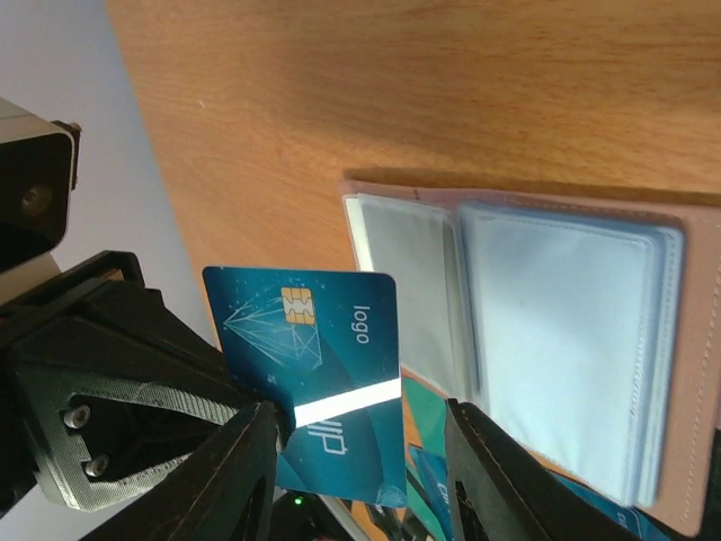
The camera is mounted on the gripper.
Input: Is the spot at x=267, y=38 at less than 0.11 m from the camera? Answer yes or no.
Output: No
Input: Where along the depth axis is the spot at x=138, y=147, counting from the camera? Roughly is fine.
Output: 0.56 m
